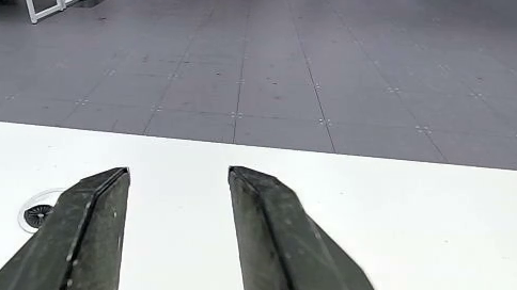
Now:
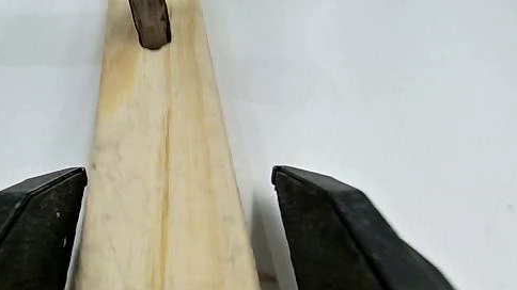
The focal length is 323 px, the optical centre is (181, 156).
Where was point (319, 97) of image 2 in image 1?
out of view
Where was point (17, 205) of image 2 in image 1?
on the gripper
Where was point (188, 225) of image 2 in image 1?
out of view
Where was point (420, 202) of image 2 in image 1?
out of view
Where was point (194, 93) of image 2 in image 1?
out of view
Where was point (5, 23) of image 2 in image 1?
out of view
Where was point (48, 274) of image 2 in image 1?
on the gripper
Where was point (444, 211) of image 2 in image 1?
out of view
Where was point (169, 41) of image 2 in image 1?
out of view
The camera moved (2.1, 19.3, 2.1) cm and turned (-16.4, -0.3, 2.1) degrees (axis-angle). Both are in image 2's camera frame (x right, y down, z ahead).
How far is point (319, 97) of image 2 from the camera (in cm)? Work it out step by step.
Same point in image 1: out of view, so can't triangulate
Estimated depth ≈ 12.7 cm
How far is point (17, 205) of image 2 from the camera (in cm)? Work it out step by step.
Same point in image 1: it moves with the camera, so can't triangulate
Estimated depth ≈ 6.8 cm
